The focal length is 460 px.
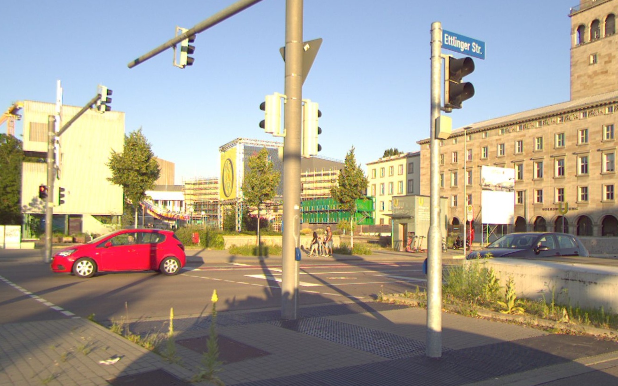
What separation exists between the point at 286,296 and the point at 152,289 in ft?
17.2

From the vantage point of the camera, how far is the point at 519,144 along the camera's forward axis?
78793mm

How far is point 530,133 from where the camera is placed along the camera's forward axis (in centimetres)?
7735

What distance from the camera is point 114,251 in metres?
13.9

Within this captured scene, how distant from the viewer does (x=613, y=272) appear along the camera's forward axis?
722 centimetres

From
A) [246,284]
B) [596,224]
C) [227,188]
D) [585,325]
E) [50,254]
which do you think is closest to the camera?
[585,325]

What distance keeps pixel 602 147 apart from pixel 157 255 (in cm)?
7068

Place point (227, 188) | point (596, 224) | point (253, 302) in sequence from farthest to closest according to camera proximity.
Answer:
point (596, 224) → point (227, 188) → point (253, 302)

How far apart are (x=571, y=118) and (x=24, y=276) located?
251 feet

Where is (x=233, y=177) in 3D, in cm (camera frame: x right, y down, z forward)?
(-720, -145, 4424)

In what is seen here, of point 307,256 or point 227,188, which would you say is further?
point 227,188

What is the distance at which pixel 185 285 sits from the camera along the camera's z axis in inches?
462

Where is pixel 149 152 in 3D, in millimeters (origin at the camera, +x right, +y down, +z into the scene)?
(-8814, -2136, 25555)

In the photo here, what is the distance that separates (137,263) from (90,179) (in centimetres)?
3921

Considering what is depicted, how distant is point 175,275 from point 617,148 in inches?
2751

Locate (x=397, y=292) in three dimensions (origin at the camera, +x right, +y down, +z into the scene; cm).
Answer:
(198, 216, 1035)

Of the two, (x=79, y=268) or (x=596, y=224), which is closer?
(x=79, y=268)

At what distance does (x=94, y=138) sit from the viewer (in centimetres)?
4939

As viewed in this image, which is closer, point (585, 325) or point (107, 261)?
point (585, 325)

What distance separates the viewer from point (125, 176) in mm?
24569

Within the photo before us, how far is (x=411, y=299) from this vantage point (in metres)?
8.81

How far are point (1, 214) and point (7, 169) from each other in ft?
23.5

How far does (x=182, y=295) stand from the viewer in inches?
387
